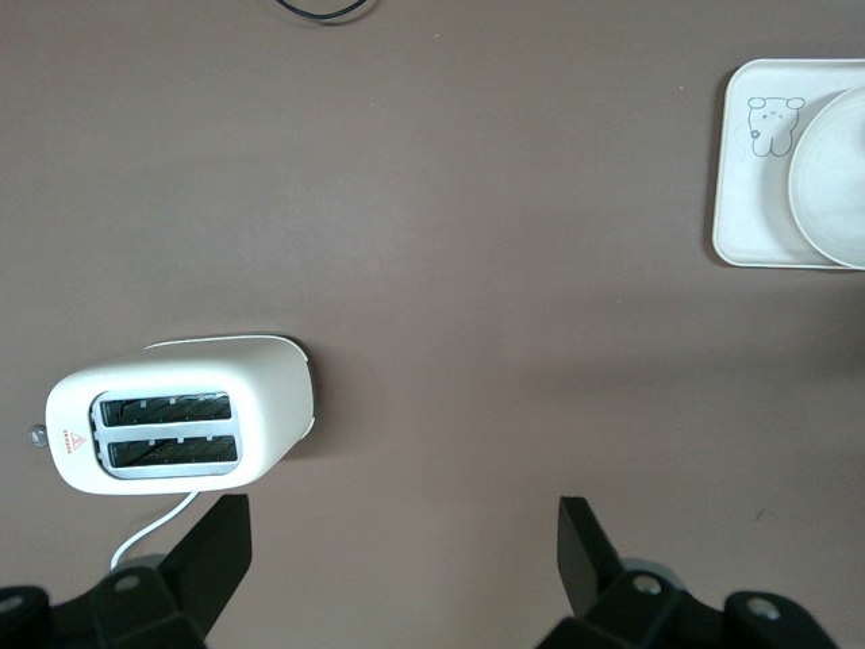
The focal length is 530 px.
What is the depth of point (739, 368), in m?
0.613
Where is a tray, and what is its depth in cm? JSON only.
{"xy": [776, 95], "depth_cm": 56.8}
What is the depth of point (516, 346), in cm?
62.4
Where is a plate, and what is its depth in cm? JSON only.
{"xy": [827, 165], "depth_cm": 57.5}
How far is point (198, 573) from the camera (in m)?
0.118
